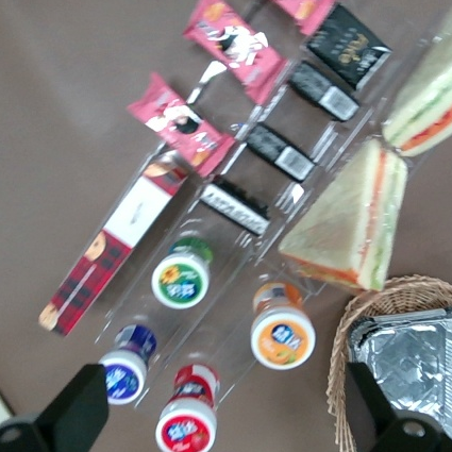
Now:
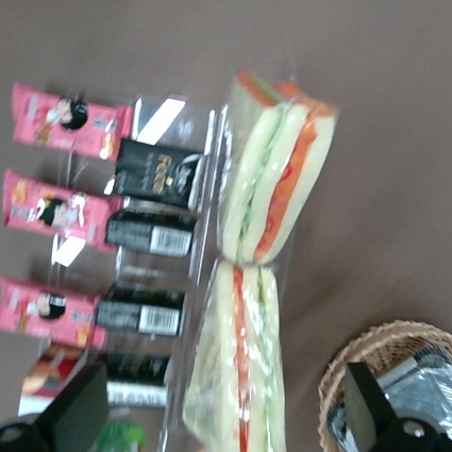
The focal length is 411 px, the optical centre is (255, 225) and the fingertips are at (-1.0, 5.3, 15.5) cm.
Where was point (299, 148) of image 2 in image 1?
out of view
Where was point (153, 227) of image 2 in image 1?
[332, 85]
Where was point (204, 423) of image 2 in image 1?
[317, 245]
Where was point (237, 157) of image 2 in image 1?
out of view
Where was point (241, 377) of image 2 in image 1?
[371, 220]
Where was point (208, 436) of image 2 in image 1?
[321, 253]
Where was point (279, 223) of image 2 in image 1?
[448, 123]
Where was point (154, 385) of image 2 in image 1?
[260, 215]
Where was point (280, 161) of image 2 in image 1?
out of view
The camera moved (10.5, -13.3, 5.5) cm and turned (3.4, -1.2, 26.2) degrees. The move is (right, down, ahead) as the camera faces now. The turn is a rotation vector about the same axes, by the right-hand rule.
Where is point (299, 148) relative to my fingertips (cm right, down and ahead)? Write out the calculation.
Same point in image 1: out of view, so can't triangulate
Depth by eye ≈ 24.3 cm
Right of the camera = (x − centre x) × depth / focal length = (299 − 255) × 24.3 / 411 = 2.6 cm
Down from the camera = (y − centre y) × depth / focal length = (148 − 225) × 24.3 / 411 = -4.6 cm
From the fingertips = (right, down, depth) − fingertips = (2.6, -4.6, 24.3) − (-1.0, 5.3, 15.5) = (3.6, -9.9, 8.8) cm
Would the fingertips close on that exact spot? no
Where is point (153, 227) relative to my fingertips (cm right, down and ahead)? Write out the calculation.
Same point in image 1: (332, 85)
Lens distortion: small
Without the rotation = (332, 85) rotated by (-3.4, 1.2, -26.2) degrees = (276, 90)
Shift in y = 90 − 227 = -137 px
Pixels from centre = 90 − 225 = -135 px
Depth = (focal length × move down − pixels from centre × move ahead) / shift = (411 × (-13.3) − (-135) × 5.5) / (-137) = (-5466.3 − (-742.5)) / (-137) = -4723.8 / (-137) = 34.5 cm
Right of the camera = (x − centre x) × depth / focal length = (153 − 255) × 34.5 / 411 = -8.6 cm
Down from the camera = (y − centre y) × depth / focal length = (227 − 225) × 34.5 / 411 = 0.2 cm
From the fingertips = (right, down, depth) − fingertips = (-8.6, 0.2, 34.5) − (-1.0, 5.3, 15.5) = (-7.6, -5.1, 19.0) cm
Would the fingertips close on that exact spot? no
